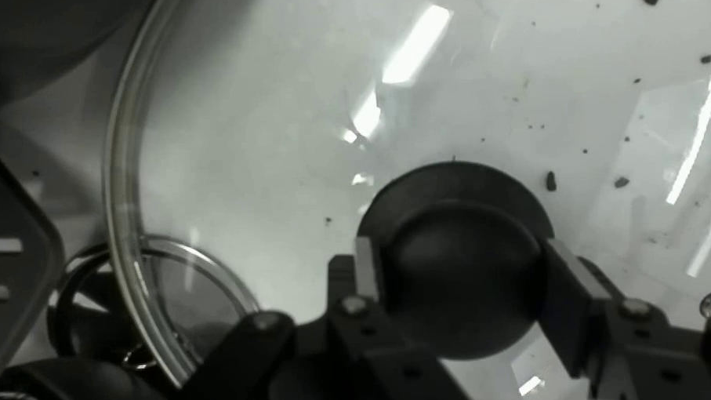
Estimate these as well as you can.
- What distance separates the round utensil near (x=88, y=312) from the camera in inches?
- 9.6 inches
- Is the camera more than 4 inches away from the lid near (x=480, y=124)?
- yes
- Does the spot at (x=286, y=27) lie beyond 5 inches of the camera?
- yes
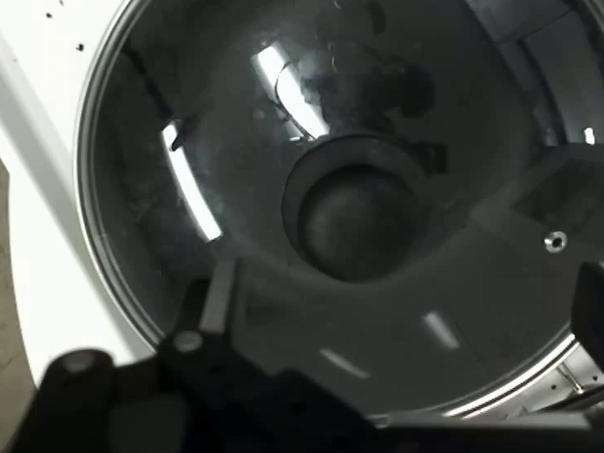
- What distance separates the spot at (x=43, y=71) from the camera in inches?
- 14.7 inches
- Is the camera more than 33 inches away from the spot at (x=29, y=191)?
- no
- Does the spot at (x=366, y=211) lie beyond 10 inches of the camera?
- no
